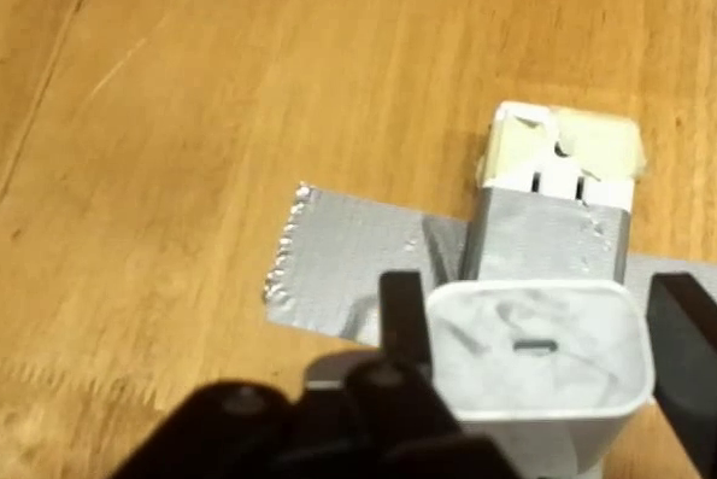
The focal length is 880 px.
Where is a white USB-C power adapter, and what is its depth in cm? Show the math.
Position in the image: (547, 380)
Edge pixels: (535, 279), (544, 477)
Span in the image = √((544 - 535)² + (477 - 279)²) = 198 px
True span ≈ 3.9 cm
Distance from the camera = focal length × true span / span in the image = 880 × 3.9 / 198 = 17.3 cm
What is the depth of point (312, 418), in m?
0.122
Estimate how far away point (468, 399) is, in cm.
15.8
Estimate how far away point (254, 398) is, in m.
0.115
